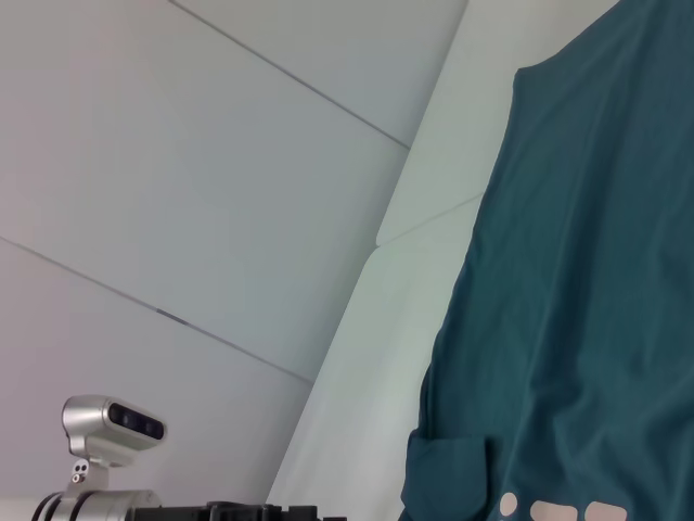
how far is the shirt at 586,272 from pixel 236,280 in real life
A rough figure will do.
=> approx. 0.60 m
How far do you reckon pixel 392,269 is from pixel 451,486? A rough figure will do.
=> approx. 0.42 m
From this vantage point, how far off is the shirt at 586,272? A rough figure will do.
=> approx. 0.44 m
Which of the two, pixel 334,236 or pixel 48,71, is further from the camera?
=> pixel 334,236
Depth estimate for pixel 658,391, please. A rough figure will do.
=> approx. 0.33 m
Find the depth of pixel 392,269. A rough figure will do.
=> approx. 0.85 m
